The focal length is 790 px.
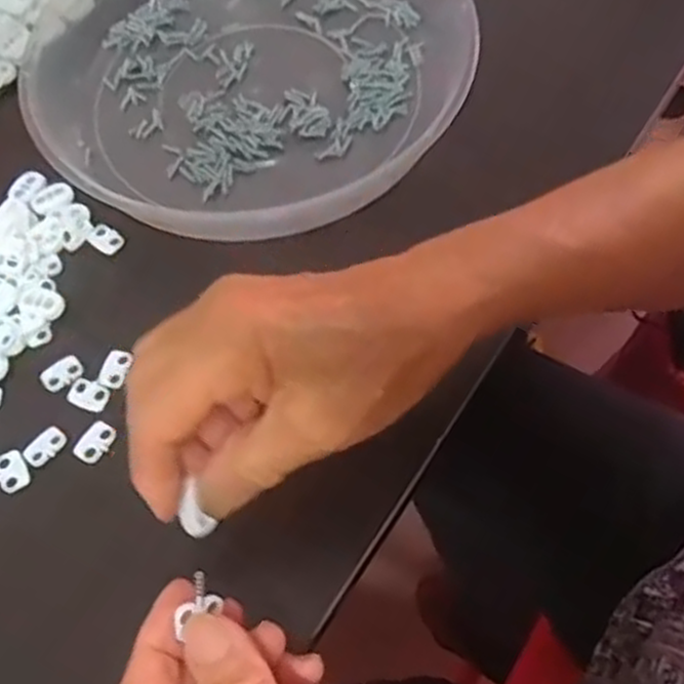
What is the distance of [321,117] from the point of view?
17.16 inches

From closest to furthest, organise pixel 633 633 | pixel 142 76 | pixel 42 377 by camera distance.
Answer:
1. pixel 42 377
2. pixel 633 633
3. pixel 142 76

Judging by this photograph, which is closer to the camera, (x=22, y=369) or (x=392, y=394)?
(x=392, y=394)

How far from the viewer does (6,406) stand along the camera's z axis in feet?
1.179

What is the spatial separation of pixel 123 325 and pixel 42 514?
125 millimetres

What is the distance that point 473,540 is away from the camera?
60.6 centimetres

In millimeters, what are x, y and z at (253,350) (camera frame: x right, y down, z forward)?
(-27, 3, 242)

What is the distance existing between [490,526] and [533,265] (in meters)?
0.355

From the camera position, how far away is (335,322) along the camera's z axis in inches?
9.78

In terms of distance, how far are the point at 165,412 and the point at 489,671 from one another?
2.070 feet

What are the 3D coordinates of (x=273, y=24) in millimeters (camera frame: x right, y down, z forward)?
(-41, -189, 480)

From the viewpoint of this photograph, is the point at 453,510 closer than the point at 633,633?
No

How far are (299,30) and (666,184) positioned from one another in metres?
0.260

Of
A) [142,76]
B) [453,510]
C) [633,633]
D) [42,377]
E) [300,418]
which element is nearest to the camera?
[300,418]

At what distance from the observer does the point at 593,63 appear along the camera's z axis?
102.1 centimetres

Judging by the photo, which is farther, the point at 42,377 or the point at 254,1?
the point at 254,1

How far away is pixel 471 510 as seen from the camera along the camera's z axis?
1.931 ft

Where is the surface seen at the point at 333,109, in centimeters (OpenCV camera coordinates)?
(-0.5, -12.7, 43.9)

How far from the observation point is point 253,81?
0.454 meters

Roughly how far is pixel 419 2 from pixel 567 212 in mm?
230

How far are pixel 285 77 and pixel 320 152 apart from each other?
61 mm

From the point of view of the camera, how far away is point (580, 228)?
281 millimetres

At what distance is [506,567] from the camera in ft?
1.986
